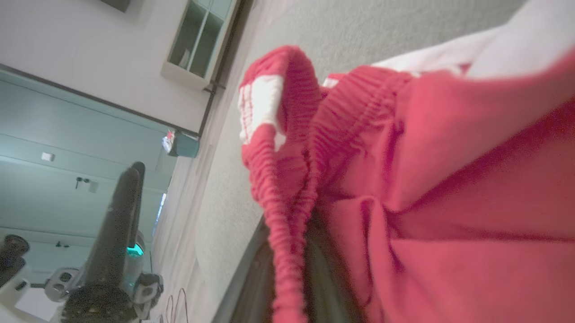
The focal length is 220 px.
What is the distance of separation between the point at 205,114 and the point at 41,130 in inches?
63.44

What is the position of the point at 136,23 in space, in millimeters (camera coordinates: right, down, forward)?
(-1230, -1273, 1739)

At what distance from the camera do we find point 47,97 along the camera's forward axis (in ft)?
6.600

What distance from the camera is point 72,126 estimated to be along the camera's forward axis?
2.111 meters

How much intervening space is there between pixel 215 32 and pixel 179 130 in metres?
0.933

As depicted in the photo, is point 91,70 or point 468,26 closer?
point 468,26

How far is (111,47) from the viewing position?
1723mm

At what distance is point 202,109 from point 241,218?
217.0 centimetres

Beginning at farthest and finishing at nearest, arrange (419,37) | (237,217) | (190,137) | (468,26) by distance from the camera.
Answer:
(190,137)
(237,217)
(419,37)
(468,26)

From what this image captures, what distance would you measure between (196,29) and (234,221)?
216.5cm

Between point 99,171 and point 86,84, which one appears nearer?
point 86,84

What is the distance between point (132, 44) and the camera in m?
1.769

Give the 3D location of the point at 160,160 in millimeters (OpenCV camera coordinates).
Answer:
(-1470, -220, 2542)

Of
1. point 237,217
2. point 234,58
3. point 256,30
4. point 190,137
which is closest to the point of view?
point 237,217

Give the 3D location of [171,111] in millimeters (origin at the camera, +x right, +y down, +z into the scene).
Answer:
(-1084, -630, 2046)

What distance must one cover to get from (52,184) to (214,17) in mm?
2425

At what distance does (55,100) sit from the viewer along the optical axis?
2025 millimetres

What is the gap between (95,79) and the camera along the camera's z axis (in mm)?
1756

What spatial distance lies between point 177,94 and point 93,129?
997 millimetres

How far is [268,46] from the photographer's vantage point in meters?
0.326

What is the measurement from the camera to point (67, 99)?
1.982 metres

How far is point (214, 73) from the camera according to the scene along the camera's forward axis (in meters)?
1.962

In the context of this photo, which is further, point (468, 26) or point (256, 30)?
point (256, 30)
